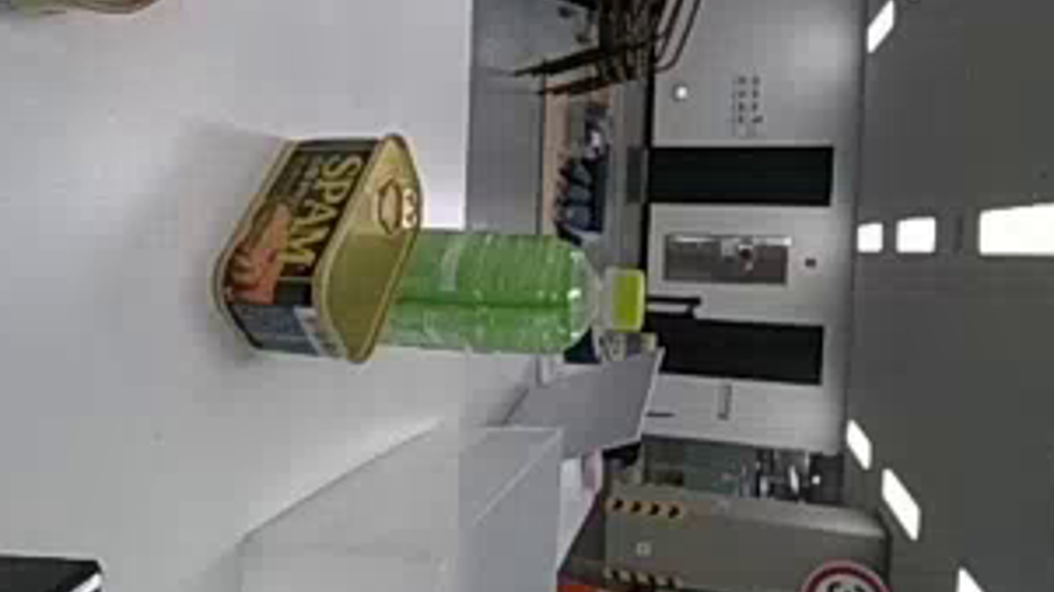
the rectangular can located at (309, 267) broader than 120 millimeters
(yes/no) No.
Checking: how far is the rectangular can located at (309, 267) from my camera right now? I'd estimate 28.2 centimeters.
